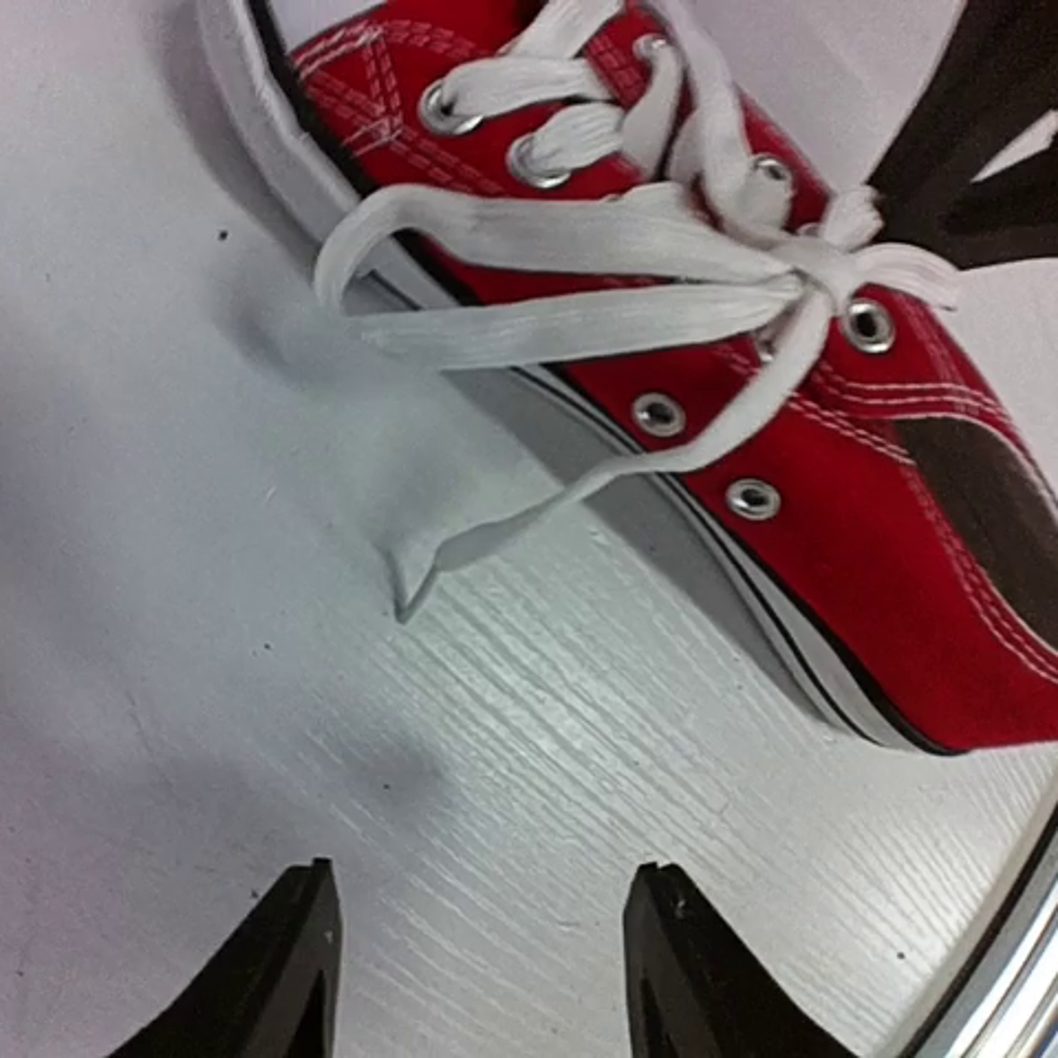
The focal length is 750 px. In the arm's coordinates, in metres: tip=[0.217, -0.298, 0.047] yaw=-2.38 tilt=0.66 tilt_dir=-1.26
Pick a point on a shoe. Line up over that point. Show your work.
Shoe: pixel (558, 175)
Going straight down, the gripper lands at: (420, 817)
Error right in the image ~ 0.009 m
Error up in the image ~ 0.103 m
Image right, in the arm's axes = (cos(yaw), sin(yaw)) = (cos(-2.38), sin(-2.38)) = (-0.724, -0.690)
Image up, in the arm's axes = (-sin(yaw), cos(yaw)) = (0.690, -0.724)
Move = error right * image right + error up * image up = 0.009 * (-0.724, -0.690) + 0.103 * (0.690, -0.724) = (0.065, -0.081) m
Target = tip + move = (0.217, -0.298) + (0.065, -0.081) = (0.282, -0.379) m
Distance to move = sqrt(0.065**2 + (-0.081)**2) = 0.104 m
Lined up before the move (within 0.02 m)? 0.104 >= 0.02, so no
